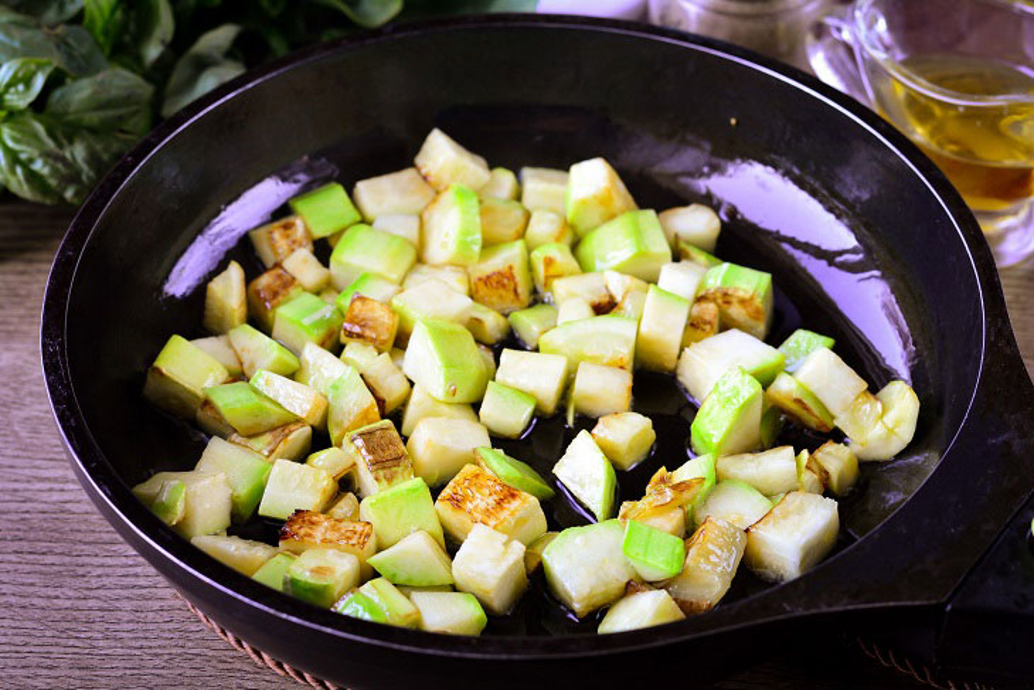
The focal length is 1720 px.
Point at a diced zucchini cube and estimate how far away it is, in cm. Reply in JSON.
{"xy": [487, 507], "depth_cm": 47.5}
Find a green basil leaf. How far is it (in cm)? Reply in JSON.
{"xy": [105, 102], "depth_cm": 58.7}
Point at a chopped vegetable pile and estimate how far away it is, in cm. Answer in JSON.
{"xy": [458, 391], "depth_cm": 51.5}
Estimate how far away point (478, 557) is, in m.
0.460
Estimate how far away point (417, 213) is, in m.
0.581
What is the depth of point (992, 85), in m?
0.619
